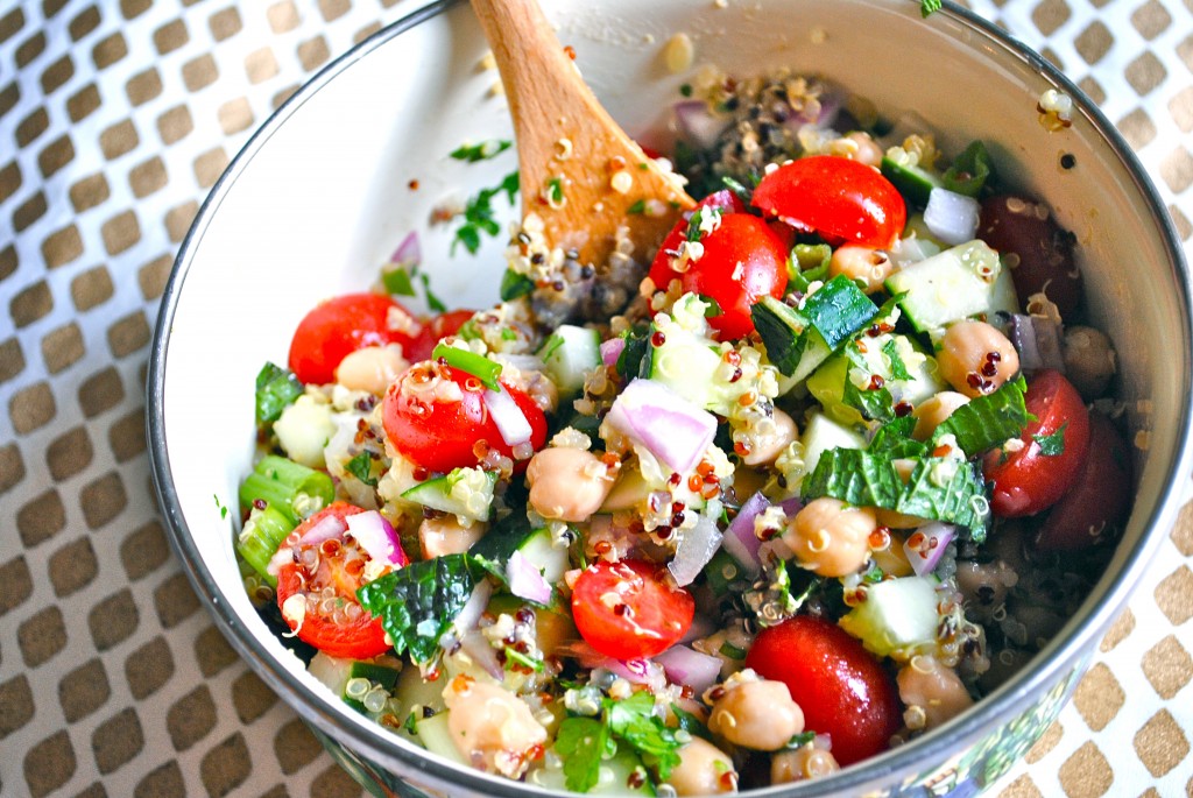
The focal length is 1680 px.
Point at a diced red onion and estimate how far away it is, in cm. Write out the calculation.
Position in the image: (663, 424)
Endpoints: (618, 395), (706, 450)
Size in pixels = √((706 - 618)² + (450 - 395)²) = 104 px
Physical size ≈ 1.4 cm
Depth = focal length × physical size / size in pixels = 1680 × 1.4 / 104 = 22.6 cm
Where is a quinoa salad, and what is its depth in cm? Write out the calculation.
Position in the image: (701, 463)
Endpoints: (258, 599), (1109, 341)
Size in pixels = √((1109 - 258)² + (599 - 341)²) = 889 px
Physical size ≈ 12.4 cm
Depth = focal length × physical size / size in pixels = 1680 × 12.4 / 889 = 23.4 cm
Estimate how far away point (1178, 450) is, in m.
0.212
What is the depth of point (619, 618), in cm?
22.2
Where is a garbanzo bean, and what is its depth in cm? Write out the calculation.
Position in the image: (492, 727)
Endpoints: (447, 685), (530, 761)
Size in pixels = √((530 - 447)² + (761 - 685)²) = 113 px
Physical size ≈ 1.4 cm
Depth = focal length × physical size / size in pixels = 1680 × 1.4 / 113 = 20.8 cm
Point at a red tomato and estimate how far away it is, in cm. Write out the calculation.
Position in the image: (449, 417)
Endpoints: (382, 409), (545, 431)
Size in pixels = √((545 - 382)² + (431 - 409)²) = 164 px
Physical size ≈ 2.3 cm
Depth = focal length × physical size / size in pixels = 1680 × 2.3 / 164 = 23.6 cm
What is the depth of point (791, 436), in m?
0.236
